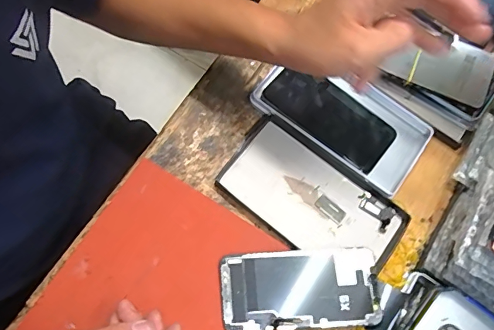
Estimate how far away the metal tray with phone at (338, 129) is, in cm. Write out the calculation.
Edge pixels: (273, 68), (414, 165)
True span across the line of sight: about 18.9 cm
Span in pixels = sqrt((414 - 273)^2 + (165 - 68)^2) = 171 px
Focal length: about 430 px
Depth = focal length * true span / span in pixels = 430 * 18.9 / 171 = 47.5 cm
